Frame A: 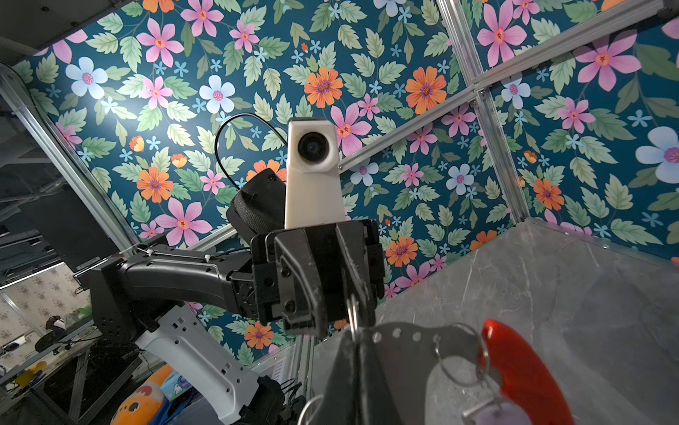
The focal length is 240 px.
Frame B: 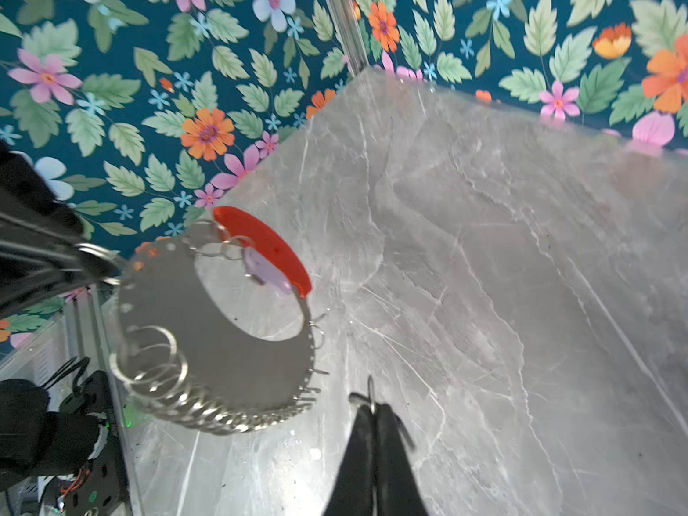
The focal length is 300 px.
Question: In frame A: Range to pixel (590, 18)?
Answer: Pixel (590, 18) sits 372 mm from the camera.

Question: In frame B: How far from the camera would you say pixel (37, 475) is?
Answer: The estimated depth of pixel (37, 475) from the camera is 375 mm.

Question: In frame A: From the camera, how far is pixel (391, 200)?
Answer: The estimated depth of pixel (391, 200) from the camera is 717 mm.

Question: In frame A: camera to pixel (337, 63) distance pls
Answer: Relative to the camera, pixel (337, 63) sits at a depth of 633 mm.

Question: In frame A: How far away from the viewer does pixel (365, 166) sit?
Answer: Looking through the camera, pixel (365, 166) is about 690 mm away.

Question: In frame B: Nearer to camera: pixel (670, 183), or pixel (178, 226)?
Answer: Depth-wise, of pixel (670, 183) and pixel (178, 226), the nearer is pixel (670, 183).

